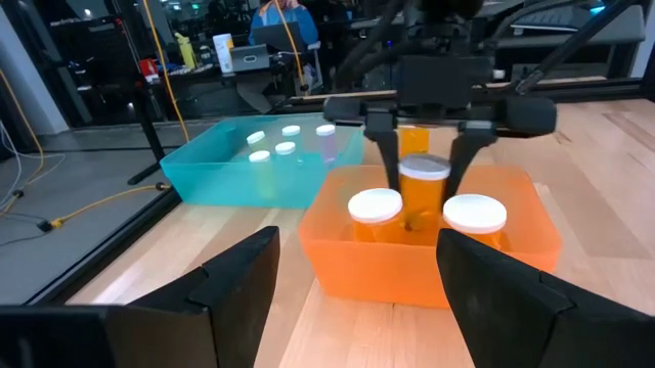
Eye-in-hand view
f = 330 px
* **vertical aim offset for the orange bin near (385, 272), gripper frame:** down: 9.7 cm
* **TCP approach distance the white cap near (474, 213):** 14.2 cm
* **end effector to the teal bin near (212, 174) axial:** 30.9 cm
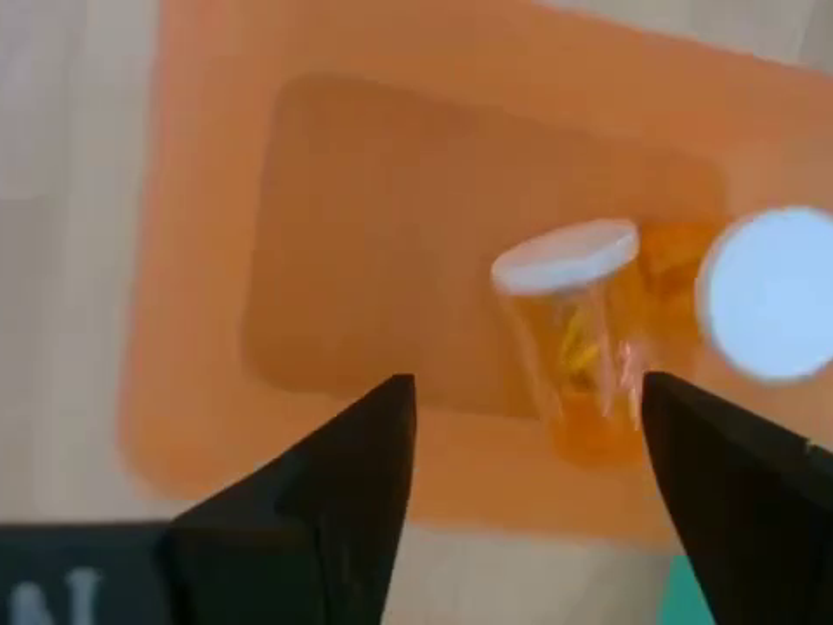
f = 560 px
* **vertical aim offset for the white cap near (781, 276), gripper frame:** up: 1.7 cm
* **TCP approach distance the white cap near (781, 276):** 3.1 cm
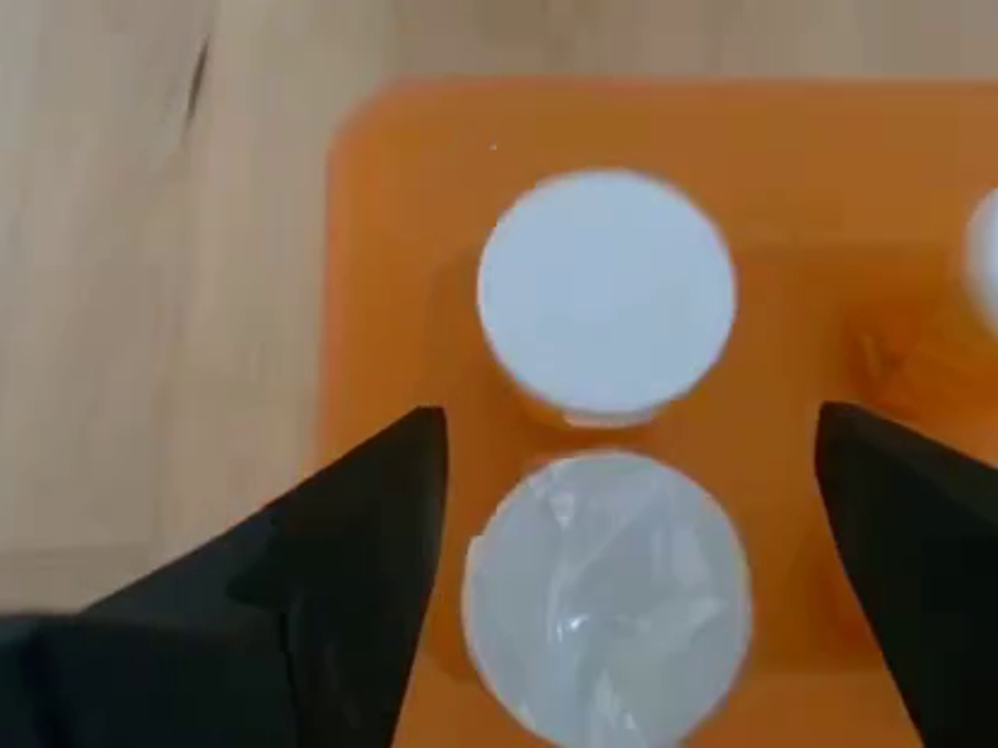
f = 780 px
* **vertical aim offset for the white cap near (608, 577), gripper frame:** down: 2.2 cm
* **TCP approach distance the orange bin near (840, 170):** 12.0 cm
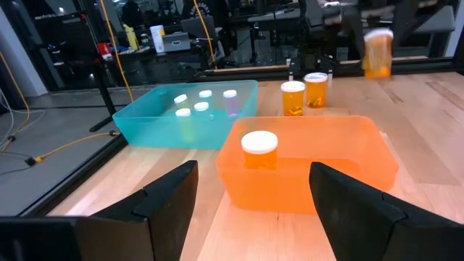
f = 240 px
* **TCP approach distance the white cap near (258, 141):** 18.2 cm
